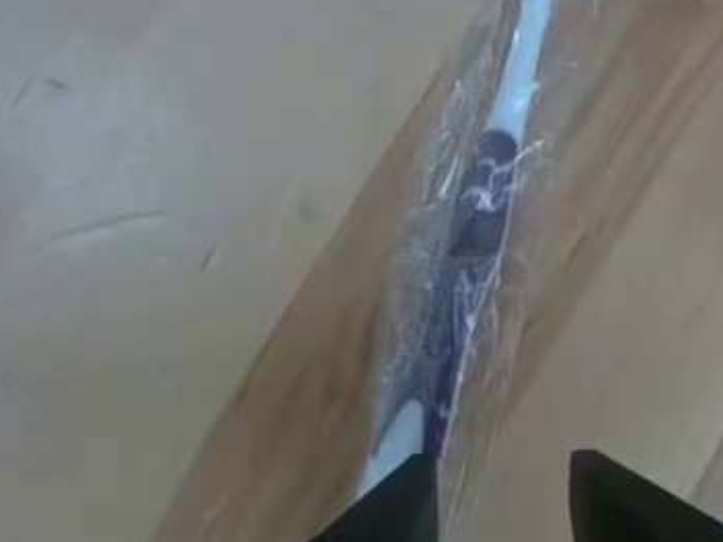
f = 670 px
1. Fingertips to the toothbrush located at column 415, row 432: how far in cm? A rough figure will do.
2 centimetres.
